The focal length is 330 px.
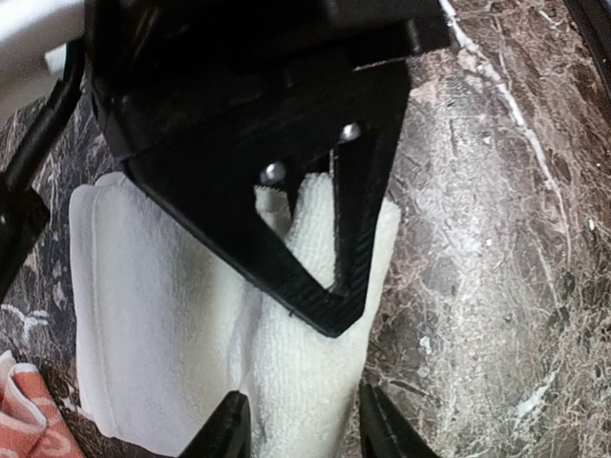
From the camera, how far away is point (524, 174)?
12.5 cm

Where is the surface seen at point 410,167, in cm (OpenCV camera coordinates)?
(4.8, -2.7, 13.4)

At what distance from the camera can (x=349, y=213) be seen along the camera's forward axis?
0.280 feet

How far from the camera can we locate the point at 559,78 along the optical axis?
12.7 cm

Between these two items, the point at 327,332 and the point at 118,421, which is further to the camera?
the point at 118,421

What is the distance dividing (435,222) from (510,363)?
7.3 centimetres

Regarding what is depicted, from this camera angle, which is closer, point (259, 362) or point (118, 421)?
point (259, 362)

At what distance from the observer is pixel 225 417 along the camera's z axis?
0.072 metres

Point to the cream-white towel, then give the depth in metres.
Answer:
(153, 315), 0.133 metres

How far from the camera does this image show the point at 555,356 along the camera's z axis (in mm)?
112

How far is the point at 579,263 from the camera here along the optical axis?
4.54 inches

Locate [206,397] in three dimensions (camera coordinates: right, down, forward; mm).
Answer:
(-39, 71, 123)

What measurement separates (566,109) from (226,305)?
0.195m

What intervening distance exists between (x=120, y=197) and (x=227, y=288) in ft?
0.235

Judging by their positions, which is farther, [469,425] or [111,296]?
[111,296]

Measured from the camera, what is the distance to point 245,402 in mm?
81

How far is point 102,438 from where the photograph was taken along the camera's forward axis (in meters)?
0.138

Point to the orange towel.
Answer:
(24,425)

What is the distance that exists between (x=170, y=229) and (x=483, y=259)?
0.438ft
